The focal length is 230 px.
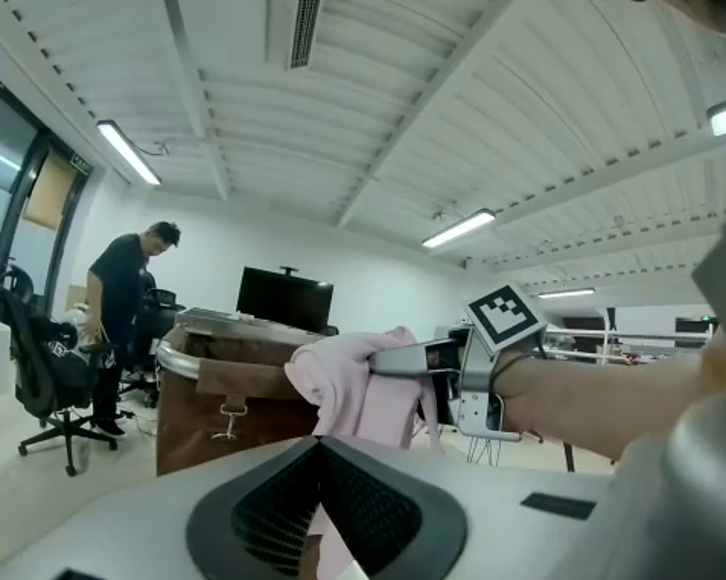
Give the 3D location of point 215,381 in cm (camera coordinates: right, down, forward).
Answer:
(-16.1, 9.9, 20.6)

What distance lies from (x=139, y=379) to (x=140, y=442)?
92.5 cm

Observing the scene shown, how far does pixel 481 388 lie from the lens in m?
0.194

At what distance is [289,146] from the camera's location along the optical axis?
7.560 ft

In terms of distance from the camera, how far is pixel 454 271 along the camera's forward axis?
455.0 centimetres

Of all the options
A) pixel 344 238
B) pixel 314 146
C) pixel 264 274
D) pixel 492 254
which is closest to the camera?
pixel 314 146

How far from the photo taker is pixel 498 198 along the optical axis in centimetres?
268.6

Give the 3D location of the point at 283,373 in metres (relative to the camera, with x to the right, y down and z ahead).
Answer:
(-0.096, 0.103, 0.258)

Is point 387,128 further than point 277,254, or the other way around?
point 277,254

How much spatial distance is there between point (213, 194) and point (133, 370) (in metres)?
2.833

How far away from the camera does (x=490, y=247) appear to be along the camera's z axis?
13.268 ft

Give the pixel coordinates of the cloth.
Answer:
(347,375)

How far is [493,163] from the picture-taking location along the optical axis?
2.148m

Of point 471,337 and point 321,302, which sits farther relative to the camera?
point 321,302

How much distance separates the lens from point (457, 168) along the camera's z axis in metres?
2.351

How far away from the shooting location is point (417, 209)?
10.811ft

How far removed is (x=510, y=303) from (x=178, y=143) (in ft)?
11.361

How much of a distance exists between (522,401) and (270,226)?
3732mm
